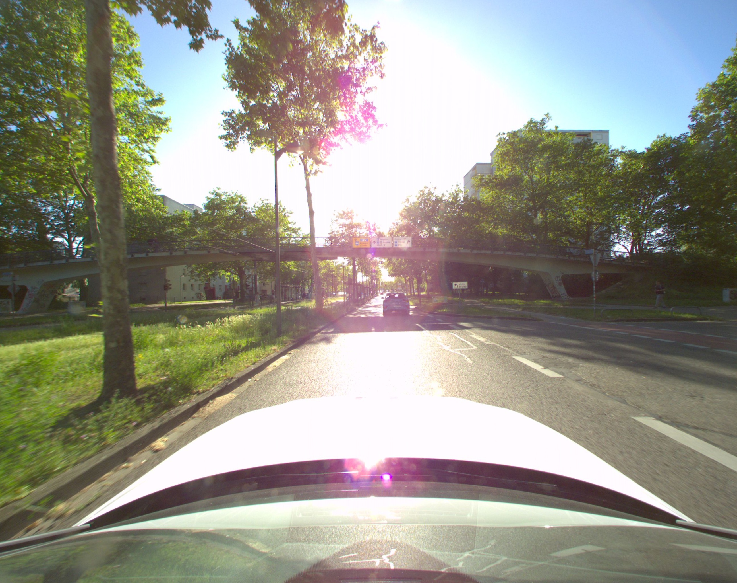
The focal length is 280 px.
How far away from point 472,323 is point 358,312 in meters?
10.0

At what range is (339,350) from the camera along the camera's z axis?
707 cm

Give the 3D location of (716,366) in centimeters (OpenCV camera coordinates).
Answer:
(628, 139, 506)

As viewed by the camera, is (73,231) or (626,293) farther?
(73,231)

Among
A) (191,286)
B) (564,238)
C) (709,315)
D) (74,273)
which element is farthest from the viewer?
(191,286)

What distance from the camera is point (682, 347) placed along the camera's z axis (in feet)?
22.0

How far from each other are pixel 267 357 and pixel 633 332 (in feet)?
35.9

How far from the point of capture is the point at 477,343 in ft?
25.2

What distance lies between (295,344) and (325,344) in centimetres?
85

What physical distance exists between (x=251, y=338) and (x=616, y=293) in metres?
30.6

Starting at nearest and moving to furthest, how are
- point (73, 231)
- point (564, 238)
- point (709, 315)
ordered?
point (709, 315)
point (73, 231)
point (564, 238)

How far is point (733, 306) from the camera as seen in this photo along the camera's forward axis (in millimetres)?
17262

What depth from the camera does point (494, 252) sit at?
26843 mm

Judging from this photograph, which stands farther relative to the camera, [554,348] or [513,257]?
[513,257]

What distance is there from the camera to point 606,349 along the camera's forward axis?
6.57 m

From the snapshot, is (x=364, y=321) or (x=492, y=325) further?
(x=364, y=321)

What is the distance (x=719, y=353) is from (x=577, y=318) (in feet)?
27.0

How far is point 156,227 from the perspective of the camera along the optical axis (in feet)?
104

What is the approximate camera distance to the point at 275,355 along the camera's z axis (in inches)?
242

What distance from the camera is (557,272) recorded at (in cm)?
2844

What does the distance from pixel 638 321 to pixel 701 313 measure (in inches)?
265

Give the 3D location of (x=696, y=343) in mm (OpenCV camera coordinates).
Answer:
(8296, 1354, 7084)

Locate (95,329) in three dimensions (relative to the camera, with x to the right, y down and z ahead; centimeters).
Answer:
(-1185, 167, 1174)
